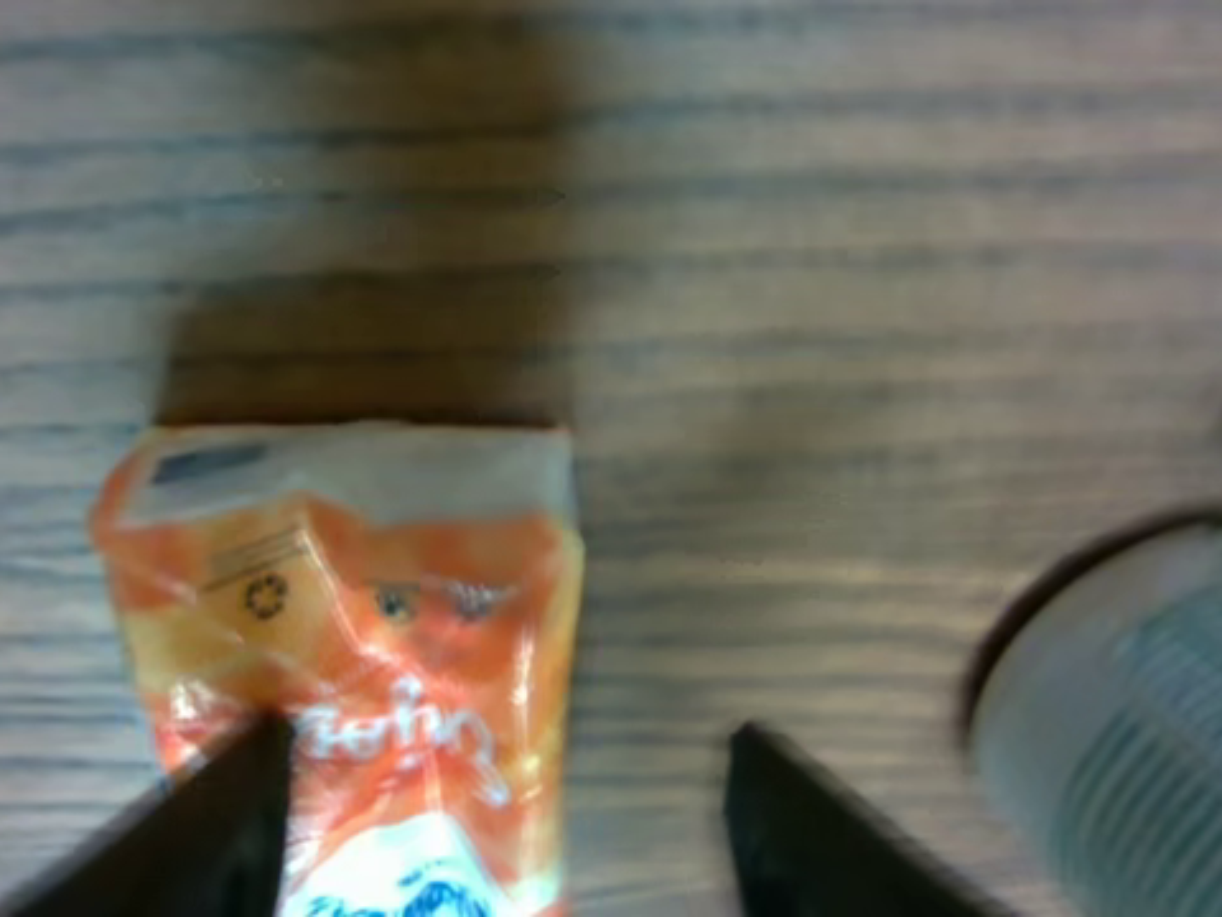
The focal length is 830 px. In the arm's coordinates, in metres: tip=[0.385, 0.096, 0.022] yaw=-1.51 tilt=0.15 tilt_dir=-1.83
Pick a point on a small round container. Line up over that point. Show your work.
Small round container: at (1151, 678)
Going straight down, the gripper lands at: (513, 758)
Error right in the image ~ 0.086 m
Error up in the image ~ -0.001 m
Image right, in the arm's axes = (cos(yaw), sin(yaw)) = (cos(-1.51), sin(-1.51)) = (0.061, -0.998)
Image up, in the arm's axes = (-sin(yaw), cos(yaw)) = (0.998, 0.061)
Move = error right * image right + error up * image up = 0.086 * (0.061, -0.998) + (-0.001) * (0.998, 0.061) = (0.004, -0.086) m
Target = tip + move = (0.385, 0.096) + (0.004, -0.086) = (0.389, 0.010) m
Length of the move = sqrt(0.004**2 + (-0.086)**2) = 0.086 m
Lined up to begin with (within 0.02 m)? 0.086 >= 0.02, so no
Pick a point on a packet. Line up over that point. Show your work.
Packet: at (344, 561)
Going straight down, the gripper lands at: (513, 758)
Error right in the image ~ -0.017 m
Error up in the image ~ 0.026 m
Image right, in the arm's axes = (cos(yaw), sin(yaw)) = (cos(-1.51), sin(-1.51)) = (0.061, -0.998)
Image up, in the arm's axes = (-sin(yaw), cos(yaw)) = (0.998, 0.061)
Move = error right * image right + error up * image up = -0.017 * (0.061, -0.998) + 0.026 * (0.998, 0.061) = (0.025, 0.019) m
Target = tip + move = (0.385, 0.096) + (0.025, 0.019) = (0.410, 0.115) m
Length of the move = sqrt(0.025**2 + 0.019**2) = 0.031 m
Lined up to begin with (within 0.02 m)? 0.031 >= 0.02, so no
